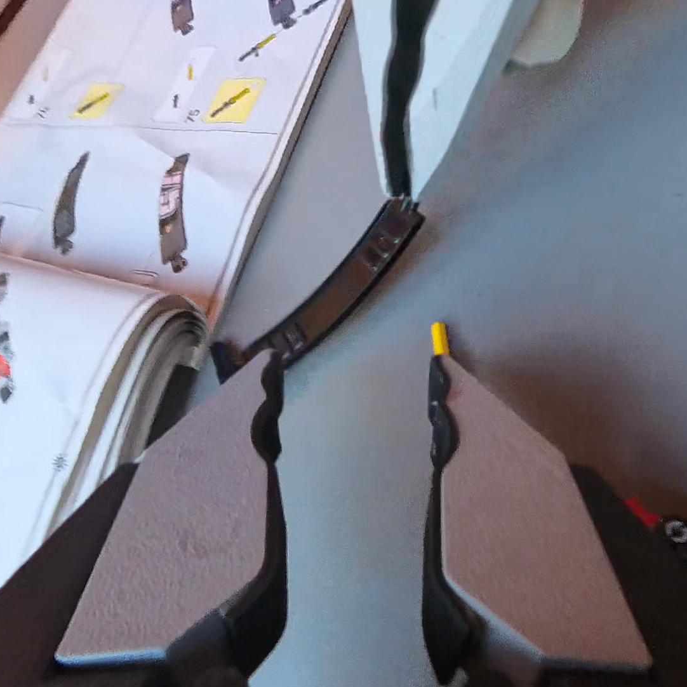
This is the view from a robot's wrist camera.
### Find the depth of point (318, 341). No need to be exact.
~20cm

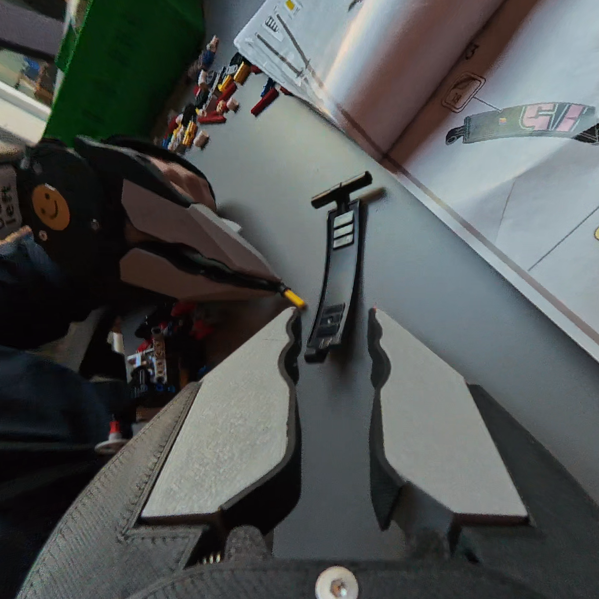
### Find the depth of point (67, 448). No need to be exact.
~33cm

